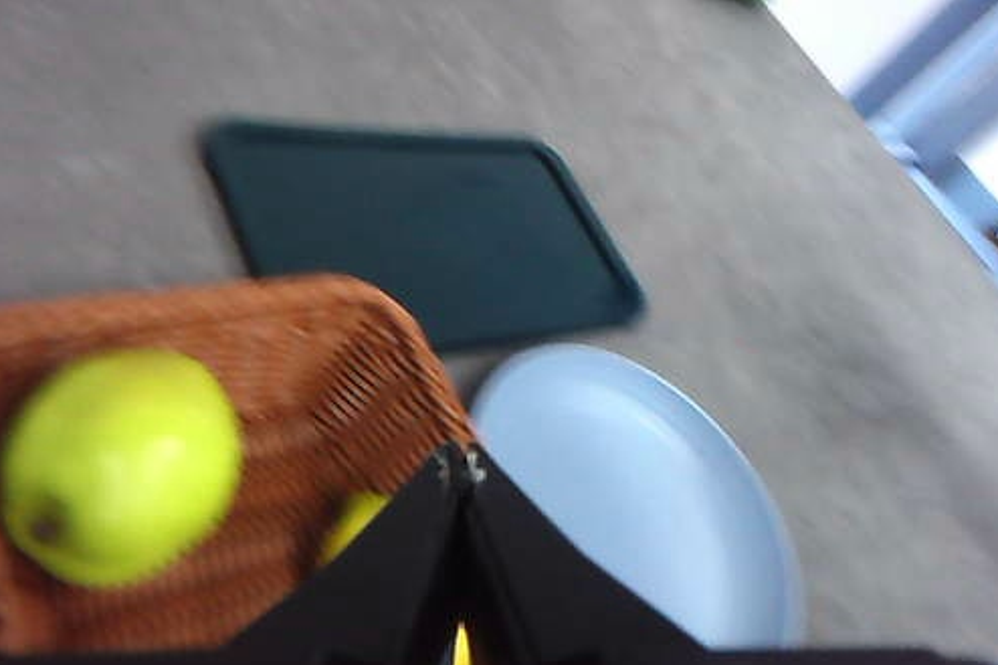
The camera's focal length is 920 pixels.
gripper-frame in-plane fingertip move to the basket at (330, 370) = 2.3 in to the left and 4.2 in down.
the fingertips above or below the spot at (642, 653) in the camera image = Above.
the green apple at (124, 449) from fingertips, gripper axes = 4.1 in to the left, 2.9 in down and 5.3 in forward.
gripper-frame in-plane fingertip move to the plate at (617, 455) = 3.5 in to the right and 7.7 in down.
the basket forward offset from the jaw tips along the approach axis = 10.2 in.
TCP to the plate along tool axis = 13.2 in.
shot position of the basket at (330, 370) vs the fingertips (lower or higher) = Higher.
